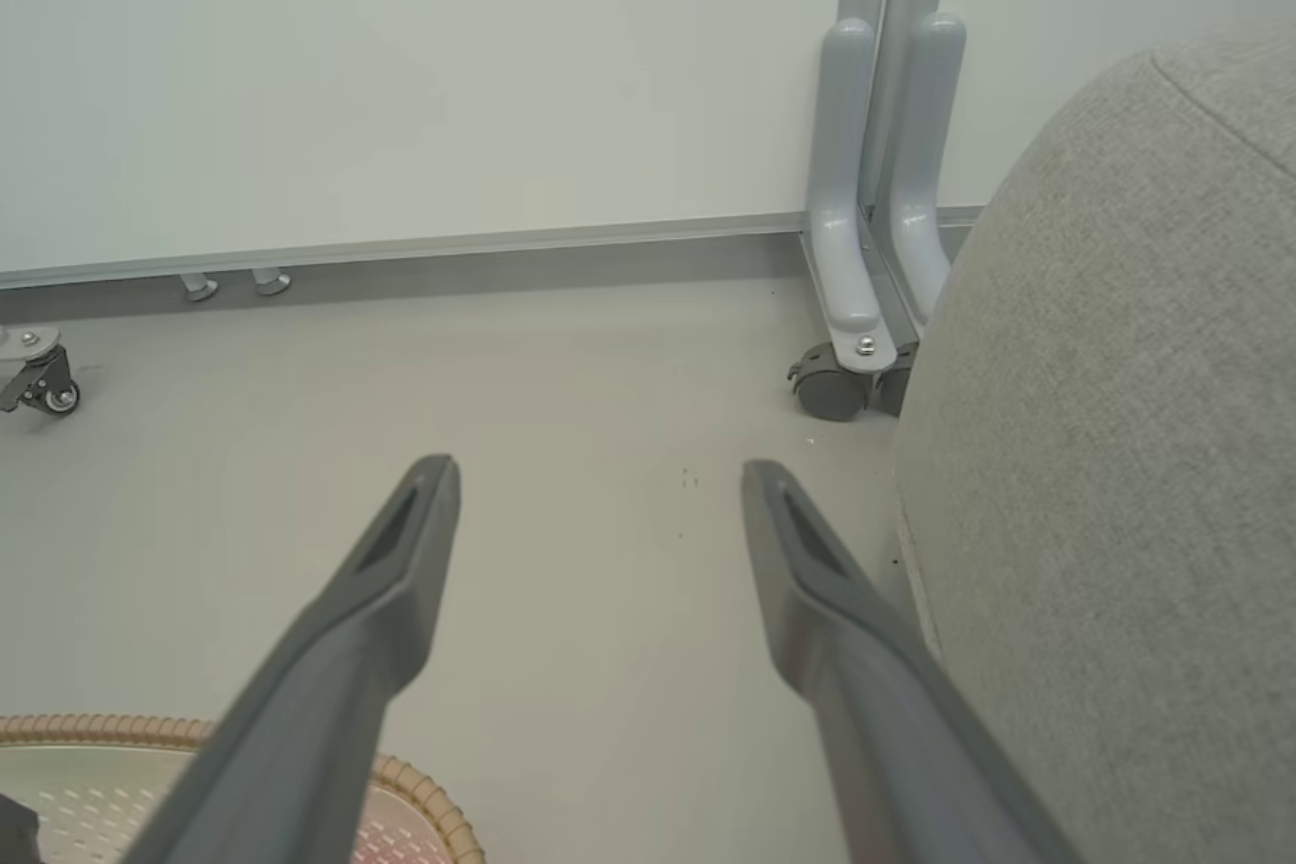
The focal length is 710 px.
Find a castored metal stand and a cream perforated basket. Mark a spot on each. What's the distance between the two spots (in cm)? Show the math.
Castored metal stand: pixel (885, 79), depth ≈ 55.7 cm
Cream perforated basket: pixel (86, 767), depth ≈ 30.5 cm
Offset across the image ≈ 62.5 cm
Depth offset = 55.7 - 30.5 = 25.2 cm
Straight-line distance = √(offset across the image² + depth offset²) = √(62.5² + 25.2²) = 67.4 cm
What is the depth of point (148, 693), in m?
0.47
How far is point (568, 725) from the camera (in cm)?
42.1
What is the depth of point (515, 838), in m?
0.38
